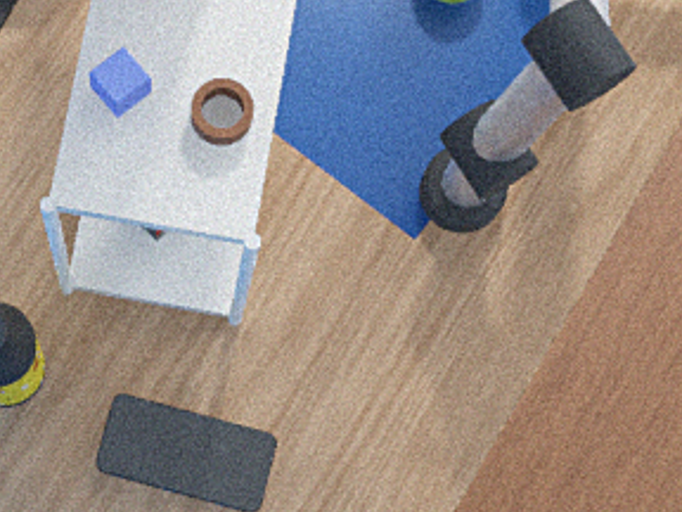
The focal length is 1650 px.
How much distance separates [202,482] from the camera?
4.786 ft

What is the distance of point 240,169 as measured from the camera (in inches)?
48.92

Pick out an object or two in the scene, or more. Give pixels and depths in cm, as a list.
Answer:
- cube (119, 81): 121.4 cm

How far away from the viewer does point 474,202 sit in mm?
1505

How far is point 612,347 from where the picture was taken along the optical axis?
2.450 meters

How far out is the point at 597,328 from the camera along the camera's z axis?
2455 millimetres

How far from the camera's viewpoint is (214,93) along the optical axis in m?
1.246

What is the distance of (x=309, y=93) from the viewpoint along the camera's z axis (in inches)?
61.62

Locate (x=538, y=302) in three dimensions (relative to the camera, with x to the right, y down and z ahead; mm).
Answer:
(178, 42, 1540)

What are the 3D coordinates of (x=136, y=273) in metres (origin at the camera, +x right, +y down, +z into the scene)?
(-0.185, 0.016, 1.490)

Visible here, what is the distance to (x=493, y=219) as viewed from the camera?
1.548m
